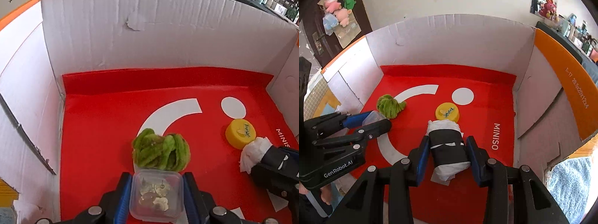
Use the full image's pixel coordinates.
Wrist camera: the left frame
Length of the straight line joining the fuzzy green coil near 161,152 and the yellow cap near 240,133, in inches?
~3 inches
Camera-to-fuzzy green coil near 161,152 range, in inches?
~5 inches
need width of the fuzzy green coil near 161,152
Report lengths in inches.
~1 inch
Where along the depth axis is the yellow cap near 240,133, counting from the camera, in inches?
~6 inches
